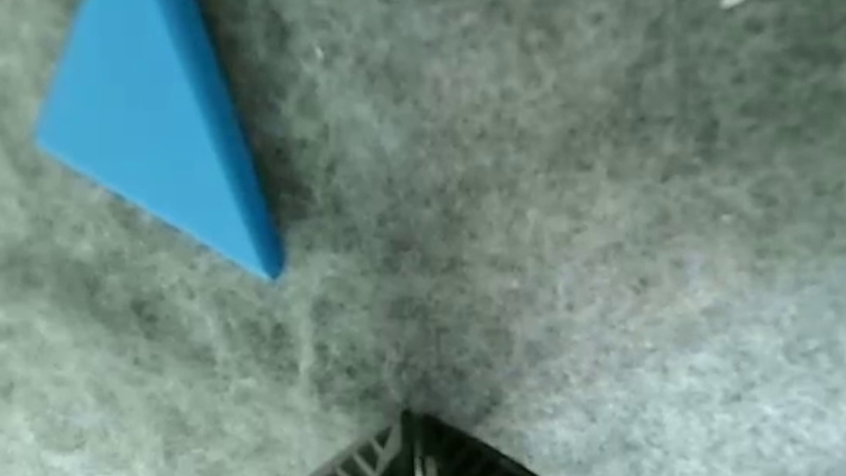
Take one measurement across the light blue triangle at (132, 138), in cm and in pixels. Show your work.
Physical size ≈ 2.2 cm
Edges: (64, 162), (233, 103)
Size in the image = √((233 - 64)² + (162 - 103)²) = 179 px
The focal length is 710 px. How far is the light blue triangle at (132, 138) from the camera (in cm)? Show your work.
Depth = focal length · physical size / size in the image = 710 · 2.2 / 179 = 8.7 cm
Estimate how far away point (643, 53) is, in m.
0.088
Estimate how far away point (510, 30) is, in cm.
8.8
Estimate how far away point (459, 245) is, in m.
0.102
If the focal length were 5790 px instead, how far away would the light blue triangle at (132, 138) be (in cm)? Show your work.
Depth = focal length · physical size / size in the image = 5790 · 2.2 / 179 = 71.2 cm
